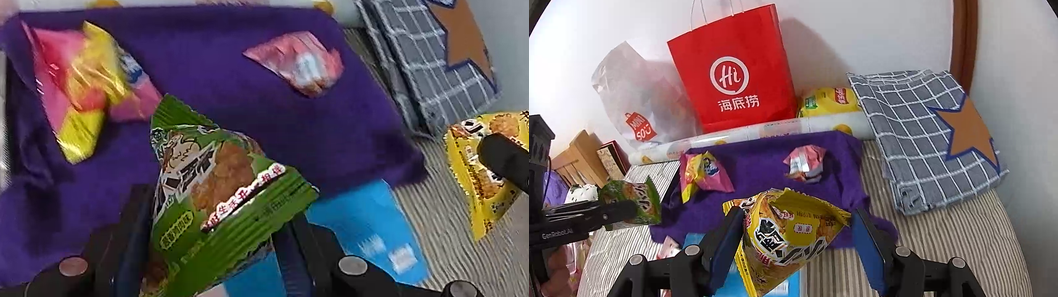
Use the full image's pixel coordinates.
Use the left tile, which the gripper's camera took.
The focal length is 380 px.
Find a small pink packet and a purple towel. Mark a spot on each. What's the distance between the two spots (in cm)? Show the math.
Small pink packet: at (298, 65), depth ≈ 32.7 cm
Purple towel: at (206, 65), depth ≈ 35.0 cm
Difference across the image ≈ 8.2 cm
Depth difference = 35.0 − 32.7 = 2.3 cm
Distance = √(difference across the image² + depth difference²) = √(8.2² + 2.3²) = 8.5 cm
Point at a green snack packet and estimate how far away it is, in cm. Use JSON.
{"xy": [218, 201], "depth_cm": 9.7}
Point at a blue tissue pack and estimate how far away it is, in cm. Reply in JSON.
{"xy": [379, 225], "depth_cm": 23.1}
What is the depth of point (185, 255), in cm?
9.3
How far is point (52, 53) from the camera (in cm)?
25.1
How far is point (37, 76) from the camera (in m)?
0.248
